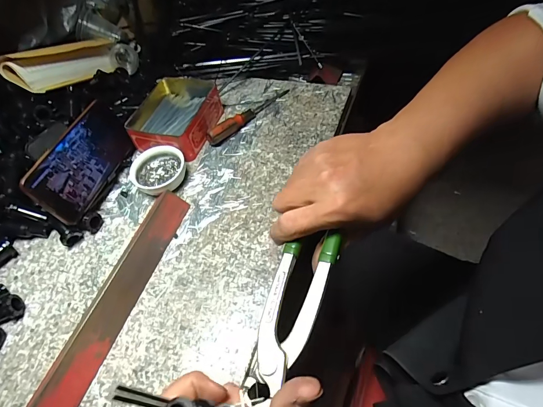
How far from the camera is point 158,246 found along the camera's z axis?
393mm

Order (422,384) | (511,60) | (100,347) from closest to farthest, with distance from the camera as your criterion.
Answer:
(422,384), (511,60), (100,347)

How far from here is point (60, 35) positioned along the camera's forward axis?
627 mm

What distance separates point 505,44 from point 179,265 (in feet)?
1.22

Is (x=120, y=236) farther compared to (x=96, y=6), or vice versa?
(x=96, y=6)

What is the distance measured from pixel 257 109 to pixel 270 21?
16.4 cm

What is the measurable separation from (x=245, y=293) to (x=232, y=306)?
0.059ft

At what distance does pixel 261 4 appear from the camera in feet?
1.90

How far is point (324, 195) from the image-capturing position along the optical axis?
24.7 cm

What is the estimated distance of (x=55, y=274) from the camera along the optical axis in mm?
396

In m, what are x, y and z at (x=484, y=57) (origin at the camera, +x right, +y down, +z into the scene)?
(0.179, -0.124, 0.308)

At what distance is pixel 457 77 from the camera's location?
0.31m

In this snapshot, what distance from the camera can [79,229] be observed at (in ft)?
1.36

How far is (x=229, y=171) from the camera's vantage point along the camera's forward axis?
45.8 centimetres

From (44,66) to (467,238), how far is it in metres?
1.28

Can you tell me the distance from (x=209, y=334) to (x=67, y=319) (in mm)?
163

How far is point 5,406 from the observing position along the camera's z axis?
0.31 metres

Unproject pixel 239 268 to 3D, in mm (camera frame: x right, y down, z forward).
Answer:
(-36, 71, 373)

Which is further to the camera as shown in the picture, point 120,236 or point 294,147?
point 294,147

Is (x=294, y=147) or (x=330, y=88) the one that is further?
(x=330, y=88)

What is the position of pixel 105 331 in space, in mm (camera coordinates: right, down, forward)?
(-166, 128, 334)

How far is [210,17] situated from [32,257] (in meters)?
0.45

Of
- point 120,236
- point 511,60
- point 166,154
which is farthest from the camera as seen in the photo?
point 166,154
